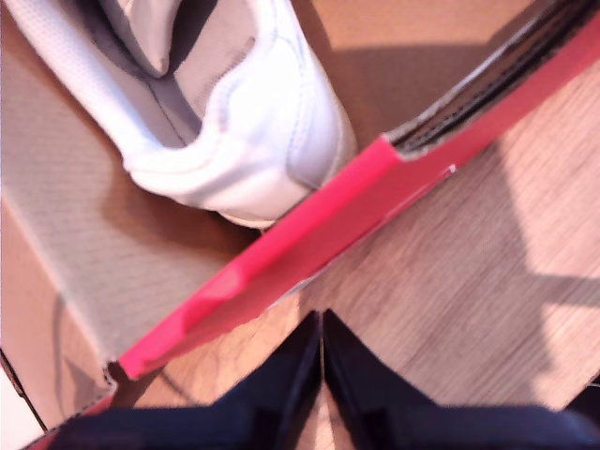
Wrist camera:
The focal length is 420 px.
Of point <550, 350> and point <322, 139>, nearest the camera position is point <322, 139>.
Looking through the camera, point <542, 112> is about 0.172 m away.
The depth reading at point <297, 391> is 0.087 m.
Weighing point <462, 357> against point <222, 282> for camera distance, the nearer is point <222, 282>.
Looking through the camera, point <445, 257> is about 0.187 m away.
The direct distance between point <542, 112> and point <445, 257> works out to 0.070 m.
